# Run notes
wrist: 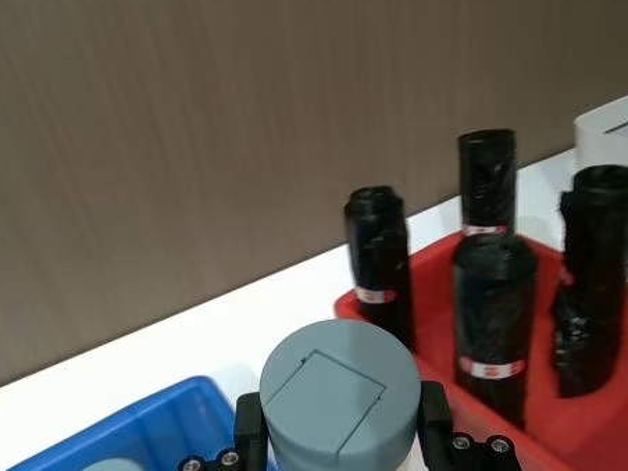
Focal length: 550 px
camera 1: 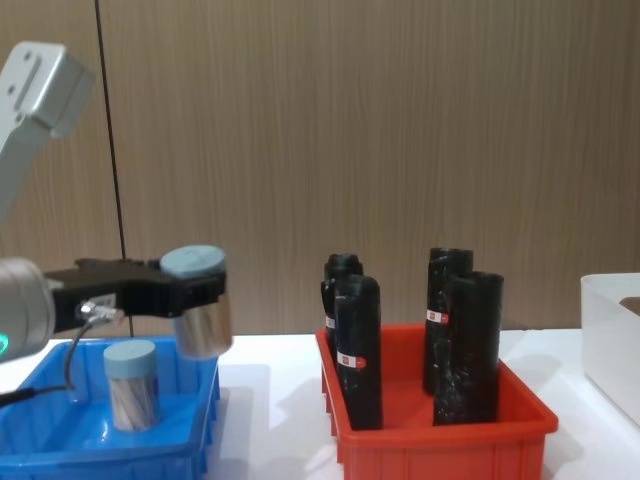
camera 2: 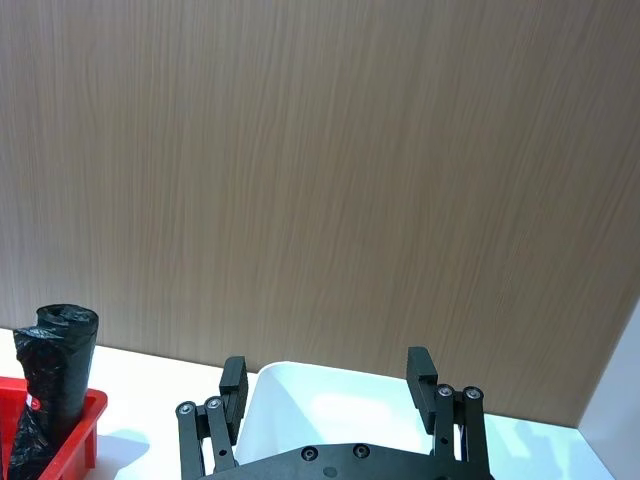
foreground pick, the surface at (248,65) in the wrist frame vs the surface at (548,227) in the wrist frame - The surface at (248,65) in the wrist frame
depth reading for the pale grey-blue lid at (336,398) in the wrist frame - 17.2 cm
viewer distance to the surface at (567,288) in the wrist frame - 37.9 cm
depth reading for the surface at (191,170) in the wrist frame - 50.9 cm
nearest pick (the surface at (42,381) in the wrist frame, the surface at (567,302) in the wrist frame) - The surface at (567,302) in the wrist frame
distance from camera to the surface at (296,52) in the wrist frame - 51.3 cm
